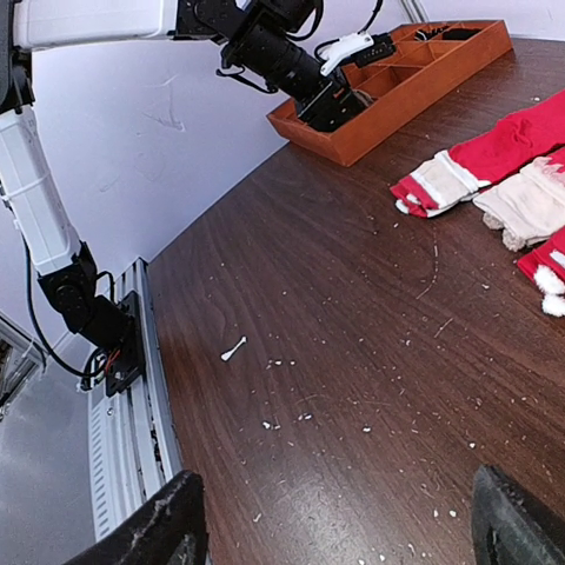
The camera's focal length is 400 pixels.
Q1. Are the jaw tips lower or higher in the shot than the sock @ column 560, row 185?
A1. lower

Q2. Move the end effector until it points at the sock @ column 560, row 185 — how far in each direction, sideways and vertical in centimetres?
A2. right: 18.1 cm / up: 4.6 cm

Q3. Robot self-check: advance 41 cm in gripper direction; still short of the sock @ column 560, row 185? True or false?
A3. false

